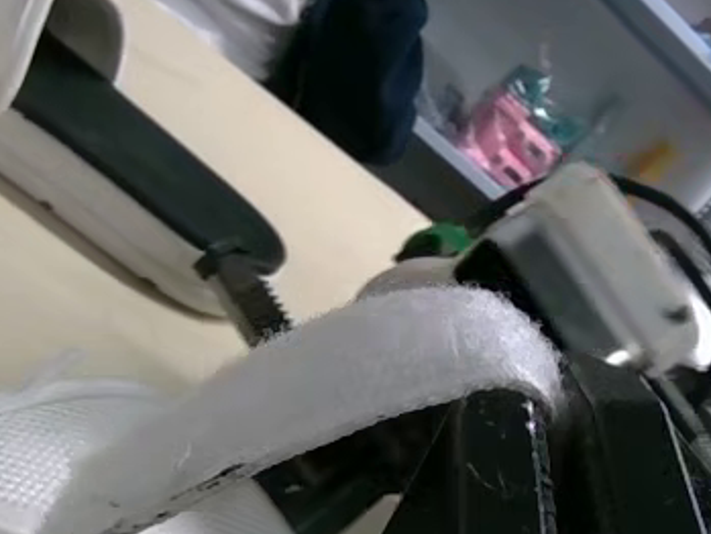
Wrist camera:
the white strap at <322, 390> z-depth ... 8 cm.
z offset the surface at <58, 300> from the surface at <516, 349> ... 21 cm.
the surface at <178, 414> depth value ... 8 cm.
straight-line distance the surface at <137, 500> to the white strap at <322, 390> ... 2 cm.
